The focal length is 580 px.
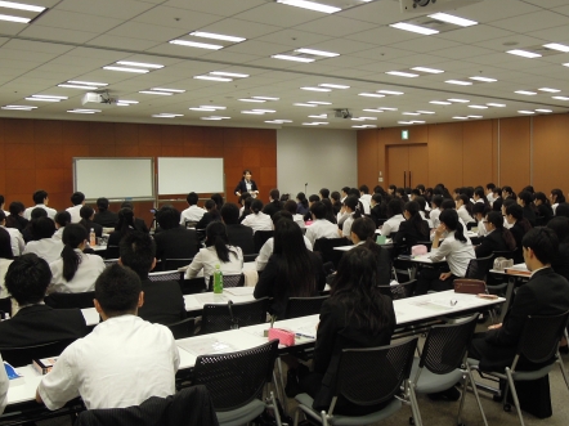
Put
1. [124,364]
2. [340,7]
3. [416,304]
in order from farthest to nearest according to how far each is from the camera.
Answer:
[340,7], [416,304], [124,364]

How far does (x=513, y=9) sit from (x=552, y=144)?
39.0ft

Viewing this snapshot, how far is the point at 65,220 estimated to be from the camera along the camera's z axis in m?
7.04

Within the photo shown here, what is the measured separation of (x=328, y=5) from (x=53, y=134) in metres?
12.6

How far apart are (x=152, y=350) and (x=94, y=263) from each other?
8.35ft

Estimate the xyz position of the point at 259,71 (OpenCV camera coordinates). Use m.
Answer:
(-0.40, -2.28, 9.29)

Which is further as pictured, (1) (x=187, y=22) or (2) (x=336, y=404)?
(1) (x=187, y=22)

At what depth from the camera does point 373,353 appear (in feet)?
9.62

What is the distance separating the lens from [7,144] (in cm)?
1577

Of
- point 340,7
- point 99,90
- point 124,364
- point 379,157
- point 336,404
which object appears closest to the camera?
point 124,364

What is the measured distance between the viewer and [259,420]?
365 centimetres

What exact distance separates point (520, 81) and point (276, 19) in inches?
241

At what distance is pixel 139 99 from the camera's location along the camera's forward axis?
12896 mm

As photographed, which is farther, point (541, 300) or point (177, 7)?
point (177, 7)

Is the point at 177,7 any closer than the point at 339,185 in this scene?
Yes

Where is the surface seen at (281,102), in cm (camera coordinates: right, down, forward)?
(-7, -260, 1350)

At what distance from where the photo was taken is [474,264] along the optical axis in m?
5.96

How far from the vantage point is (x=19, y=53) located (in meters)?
7.84

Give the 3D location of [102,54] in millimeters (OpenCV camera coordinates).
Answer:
(-2447, -2142, 7939)

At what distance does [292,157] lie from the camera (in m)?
21.0

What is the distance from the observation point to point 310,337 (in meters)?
3.42

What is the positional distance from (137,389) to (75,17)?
4867 millimetres

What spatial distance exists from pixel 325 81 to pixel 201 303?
6.87 meters
